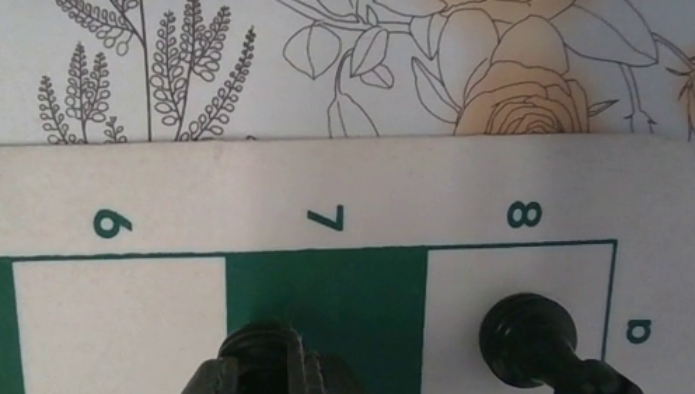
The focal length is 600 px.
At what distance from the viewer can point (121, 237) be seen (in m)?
0.101

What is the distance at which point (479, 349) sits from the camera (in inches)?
4.76

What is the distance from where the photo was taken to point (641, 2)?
0.114 metres

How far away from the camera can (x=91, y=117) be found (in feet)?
0.318

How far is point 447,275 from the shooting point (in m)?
0.116

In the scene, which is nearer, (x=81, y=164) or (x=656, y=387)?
(x=81, y=164)

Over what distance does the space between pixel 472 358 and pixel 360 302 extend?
2.6 cm

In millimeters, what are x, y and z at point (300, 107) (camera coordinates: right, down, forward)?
(-8, -16, 104)

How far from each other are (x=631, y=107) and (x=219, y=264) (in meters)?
0.081

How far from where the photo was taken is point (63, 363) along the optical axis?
0.340ft

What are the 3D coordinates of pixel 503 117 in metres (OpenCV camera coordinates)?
(0.028, -0.015, 0.113)

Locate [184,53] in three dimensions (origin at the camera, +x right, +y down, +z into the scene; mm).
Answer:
(-28, -24, 98)

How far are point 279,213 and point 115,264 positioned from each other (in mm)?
30

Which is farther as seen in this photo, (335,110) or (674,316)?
(674,316)

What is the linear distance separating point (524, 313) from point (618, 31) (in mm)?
54

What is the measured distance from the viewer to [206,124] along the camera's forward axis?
4.00 inches

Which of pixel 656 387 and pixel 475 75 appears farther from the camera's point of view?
pixel 656 387

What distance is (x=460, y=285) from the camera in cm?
11.7

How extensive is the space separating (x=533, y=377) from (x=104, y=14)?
0.314 ft

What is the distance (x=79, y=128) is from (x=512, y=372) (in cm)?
8.9

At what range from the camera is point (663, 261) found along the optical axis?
12.6 centimetres
